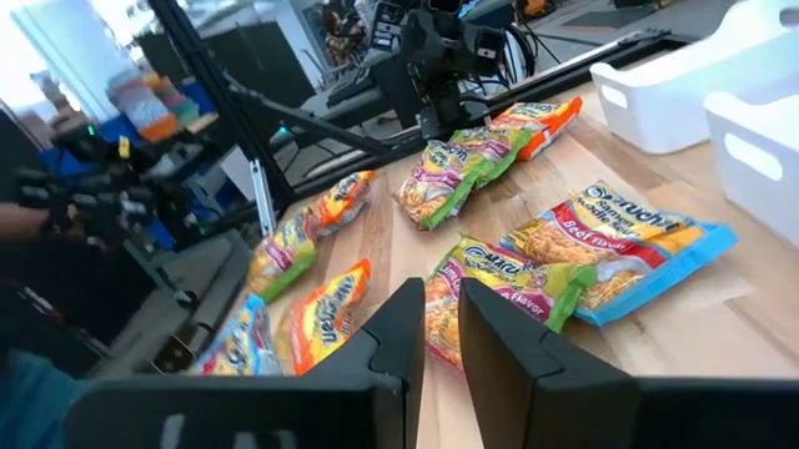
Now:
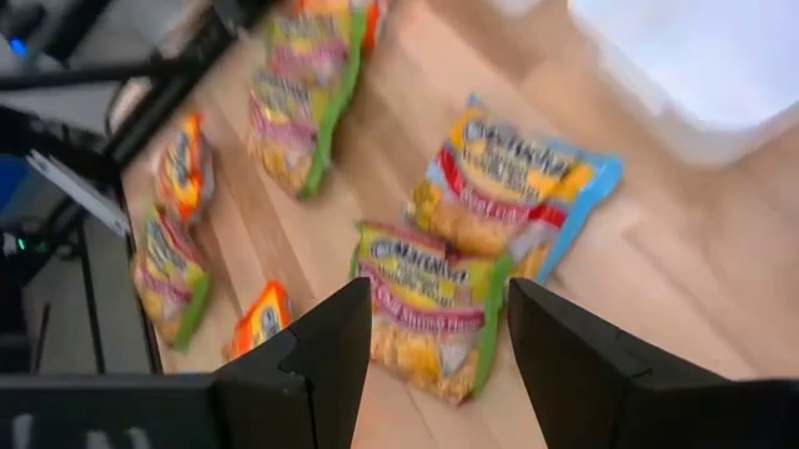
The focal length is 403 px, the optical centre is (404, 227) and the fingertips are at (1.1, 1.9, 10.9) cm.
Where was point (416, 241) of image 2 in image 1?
[507, 255]
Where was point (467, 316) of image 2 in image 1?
[533, 298]
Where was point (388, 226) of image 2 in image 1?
[487, 243]
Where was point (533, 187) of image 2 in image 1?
[636, 231]
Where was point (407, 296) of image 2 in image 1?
[482, 279]
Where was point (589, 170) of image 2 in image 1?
[698, 230]
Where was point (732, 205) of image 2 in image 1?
out of view
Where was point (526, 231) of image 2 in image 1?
[618, 259]
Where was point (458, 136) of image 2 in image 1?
[578, 193]
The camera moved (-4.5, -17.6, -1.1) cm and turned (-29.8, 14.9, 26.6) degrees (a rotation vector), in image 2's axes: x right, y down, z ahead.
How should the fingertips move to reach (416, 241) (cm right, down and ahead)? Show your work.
Same point in image 1: (507, 255)
Lens distortion: small
Corrected for the turn = (507, 255) rotated by (29.8, -14.9, -26.6) degrees = (357, 11)
Parallax in y = 11 - 241 = -230 px
Pixels from centre = 11 - 227 = -216 px
Depth = (focal length · move down - pixels from centre · move ahead) / parallax = (403 · (-17.6) - (-216) · (-1.1)) / (-230) = (-7092.8 - 237.6) / (-230) = -7330.4 / (-230) = 31.9 cm
Right of the camera = (x - centre x) · depth / focal length = (416 - 404) · 31.9 / 403 = 0.9 cm
Down from the camera = (y - centre y) · depth / focal length = (241 - 227) · 31.9 / 403 = 1.1 cm
Offset = (right, down, depth) - fingertips = (0.9, 1.1, 31.9) - (1.1, 1.9, 10.9) = (-0.2, -0.8, 21.0) cm
Is that point where the fingertips would close? no
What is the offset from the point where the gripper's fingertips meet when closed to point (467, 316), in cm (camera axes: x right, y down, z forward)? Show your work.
Same point in image 1: (533, 298)
Lens distortion: small
Corrected for the turn = (533, 298) rotated by (29.8, -14.9, -26.6) degrees = (399, 46)
Parallax in y = 46 - 316 = -270 px
Pixels from centre = 46 - 227 = -181 px
Depth = (focal length · move down - pixels from centre · move ahead) / parallax = (403 · (-17.6) - (-181) · (-1.1)) / (-270) = (-7092.8 - 199.1) / (-270) = -7291.9 / (-270) = 27.0 cm
Right of the camera = (x - centre x) · depth / focal length = (467 - 404) · 27.0 / 403 = 4.2 cm
Down from the camera = (y - centre y) · depth / focal length = (316 - 227) · 27.0 / 403 = 6.0 cm
Offset = (right, down, depth) - fingertips = (4.2, 6.0, 27.0) - (1.1, 1.9, 10.9) = (3.1, 4.1, 16.1) cm
Is that point where the fingertips would close? no
